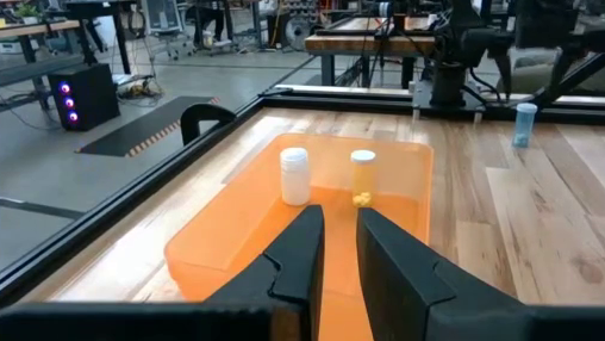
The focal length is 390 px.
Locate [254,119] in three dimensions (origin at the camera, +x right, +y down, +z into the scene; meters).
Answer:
(-0.093, -0.098, 0.749)

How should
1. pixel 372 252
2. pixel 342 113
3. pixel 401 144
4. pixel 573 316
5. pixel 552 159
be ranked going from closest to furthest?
1. pixel 573 316
2. pixel 372 252
3. pixel 401 144
4. pixel 552 159
5. pixel 342 113

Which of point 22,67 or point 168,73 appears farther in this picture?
point 168,73

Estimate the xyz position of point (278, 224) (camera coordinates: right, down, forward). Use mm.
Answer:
(-26, 59, 422)

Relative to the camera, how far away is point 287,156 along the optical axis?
435 mm

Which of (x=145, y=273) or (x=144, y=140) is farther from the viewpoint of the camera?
(x=144, y=140)

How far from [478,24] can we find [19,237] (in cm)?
214.6

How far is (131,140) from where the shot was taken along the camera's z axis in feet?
9.650

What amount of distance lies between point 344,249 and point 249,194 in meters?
0.117

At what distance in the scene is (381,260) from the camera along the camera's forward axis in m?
0.080

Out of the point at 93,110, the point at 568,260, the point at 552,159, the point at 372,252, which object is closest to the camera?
the point at 372,252

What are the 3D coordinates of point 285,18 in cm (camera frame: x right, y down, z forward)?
(-20.6, -181.9, 457.1)

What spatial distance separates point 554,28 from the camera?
44.5 cm

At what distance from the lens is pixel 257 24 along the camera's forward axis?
472.4 centimetres

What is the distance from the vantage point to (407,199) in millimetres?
456

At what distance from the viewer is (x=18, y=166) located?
2.616 metres

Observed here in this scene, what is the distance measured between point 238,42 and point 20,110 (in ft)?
8.407

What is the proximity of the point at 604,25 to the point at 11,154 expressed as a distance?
134.04 inches

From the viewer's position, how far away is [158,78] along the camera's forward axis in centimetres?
416.4

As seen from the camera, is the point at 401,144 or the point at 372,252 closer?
the point at 372,252

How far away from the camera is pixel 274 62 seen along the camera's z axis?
4.513 meters

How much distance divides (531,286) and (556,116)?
458 millimetres

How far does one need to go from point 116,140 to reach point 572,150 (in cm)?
302.4
